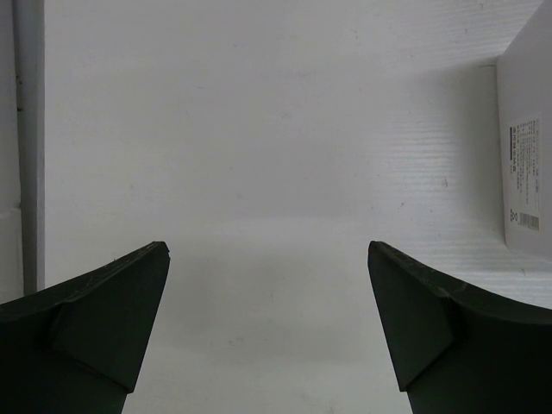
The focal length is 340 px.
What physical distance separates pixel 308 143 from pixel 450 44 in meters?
0.125

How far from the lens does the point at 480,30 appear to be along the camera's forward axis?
239 millimetres

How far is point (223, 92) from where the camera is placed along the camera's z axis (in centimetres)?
28.7

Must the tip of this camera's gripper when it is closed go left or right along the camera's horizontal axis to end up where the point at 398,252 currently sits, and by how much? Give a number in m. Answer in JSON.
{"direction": "right", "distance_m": 0.051}

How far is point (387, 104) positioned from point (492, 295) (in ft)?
0.656

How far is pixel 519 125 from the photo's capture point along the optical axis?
8.06 inches

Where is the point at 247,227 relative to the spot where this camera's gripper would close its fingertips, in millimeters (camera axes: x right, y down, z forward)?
(-20, -3, 132)

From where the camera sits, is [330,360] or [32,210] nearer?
[330,360]

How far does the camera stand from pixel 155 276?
139 millimetres

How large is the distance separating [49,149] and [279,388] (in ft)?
1.027

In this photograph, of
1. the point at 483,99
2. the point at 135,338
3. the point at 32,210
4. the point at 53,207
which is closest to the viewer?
the point at 135,338

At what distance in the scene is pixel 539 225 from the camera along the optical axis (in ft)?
0.610

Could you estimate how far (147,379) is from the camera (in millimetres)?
304

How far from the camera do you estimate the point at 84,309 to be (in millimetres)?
89

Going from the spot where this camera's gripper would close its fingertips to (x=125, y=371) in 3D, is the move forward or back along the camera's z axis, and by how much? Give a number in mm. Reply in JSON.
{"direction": "back", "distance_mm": 38}

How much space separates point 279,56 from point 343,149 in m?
0.095

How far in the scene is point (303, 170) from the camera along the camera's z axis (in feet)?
0.887

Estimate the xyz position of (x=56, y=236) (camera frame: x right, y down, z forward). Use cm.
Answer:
(-21.9, 2.5, 33.0)

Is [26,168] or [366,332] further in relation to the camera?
[26,168]

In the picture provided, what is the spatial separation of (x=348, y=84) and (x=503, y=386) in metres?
0.239

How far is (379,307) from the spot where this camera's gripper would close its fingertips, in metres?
0.054

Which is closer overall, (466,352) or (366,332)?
(466,352)

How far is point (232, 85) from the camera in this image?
0.285 m

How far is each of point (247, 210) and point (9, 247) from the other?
31.8 cm

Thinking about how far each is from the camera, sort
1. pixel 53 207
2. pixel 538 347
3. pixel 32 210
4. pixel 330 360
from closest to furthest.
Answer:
pixel 538 347
pixel 330 360
pixel 53 207
pixel 32 210

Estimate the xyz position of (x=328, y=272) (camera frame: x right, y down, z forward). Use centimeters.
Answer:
(3.9, 4.7, 26.5)

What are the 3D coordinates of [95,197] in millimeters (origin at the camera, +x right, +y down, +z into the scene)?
(-174, -14, 319)
